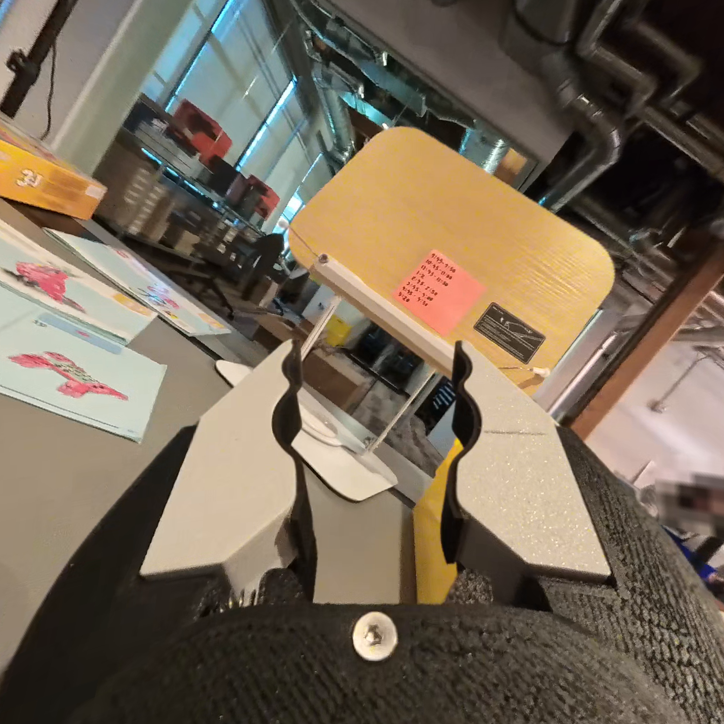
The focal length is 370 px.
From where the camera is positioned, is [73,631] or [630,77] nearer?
[73,631]

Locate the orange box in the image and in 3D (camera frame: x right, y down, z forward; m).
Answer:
(14,171), at (-0.377, -0.204, 0.439)

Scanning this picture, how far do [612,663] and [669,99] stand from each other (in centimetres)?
334.9

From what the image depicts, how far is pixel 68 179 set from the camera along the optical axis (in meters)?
0.515

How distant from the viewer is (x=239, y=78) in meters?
4.481

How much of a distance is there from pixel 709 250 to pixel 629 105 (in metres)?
1.118

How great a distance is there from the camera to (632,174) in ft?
10.116

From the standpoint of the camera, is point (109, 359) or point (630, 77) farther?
point (630, 77)

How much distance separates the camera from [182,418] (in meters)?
0.286

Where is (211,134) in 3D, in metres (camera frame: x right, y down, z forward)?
(-1.432, -2.179, 3.812)

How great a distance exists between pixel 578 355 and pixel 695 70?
2413mm

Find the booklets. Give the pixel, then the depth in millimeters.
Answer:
[43,365], 240 millimeters

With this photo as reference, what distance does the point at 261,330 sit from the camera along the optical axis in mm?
3177

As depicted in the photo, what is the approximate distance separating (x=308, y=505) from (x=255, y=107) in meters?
5.882

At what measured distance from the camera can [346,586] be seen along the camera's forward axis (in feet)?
0.770

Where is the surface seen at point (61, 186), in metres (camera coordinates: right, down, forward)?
(-0.381, -0.221, 0.509)

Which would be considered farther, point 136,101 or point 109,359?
point 136,101

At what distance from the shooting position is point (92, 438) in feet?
0.698

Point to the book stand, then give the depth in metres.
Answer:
[454,219], 0.442 metres

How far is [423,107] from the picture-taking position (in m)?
3.522
